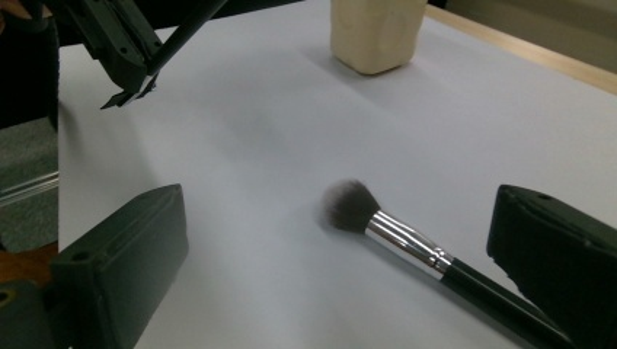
**need distance the brush at <396, 234> to the point at <606, 124>
Use m. Reply in plain English.**
The brush at <396, 234> and the point at <606, 124> sit about 0.253 m from each other.

**Tell me if the brush at <396, 234> is nearer to the camera than 0.099 m. (Y/N)**
N

**Let me know the depth of the cup at <374, 34>. Use m. Reply in plain English.**
The distance between the lens and the cup at <374, 34> is 0.318 m.

**What distance separates the point at <277, 122> from the camera (m)? Reply in plain English.**
From the viewpoint of this photo, the point at <277, 122> is 0.299 m away.

**I'm trying to tell which is farther from the camera, the point at <239, 210> or the point at <606, 124>. Reply in plain English.**
Between the point at <239, 210> and the point at <606, 124>, the greater distance from the camera belongs to the point at <606, 124>.

**camera to the point at <170, 198> distance pls
Use m. Reply in plain English.**
The point at <170, 198> appears at a camera distance of 0.073 m.

**Next, the distance between the cup at <374, 34> and the point at <277, 122>. Use m. Reply in plain English.**
Measured point to point, the cup at <374, 34> and the point at <277, 122> are 0.135 m apart.

**I want to know how far the point at <262, 173> is from the camera. Use m. Reply in plain English.**
Looking through the camera, the point at <262, 173> is about 0.253 m away.

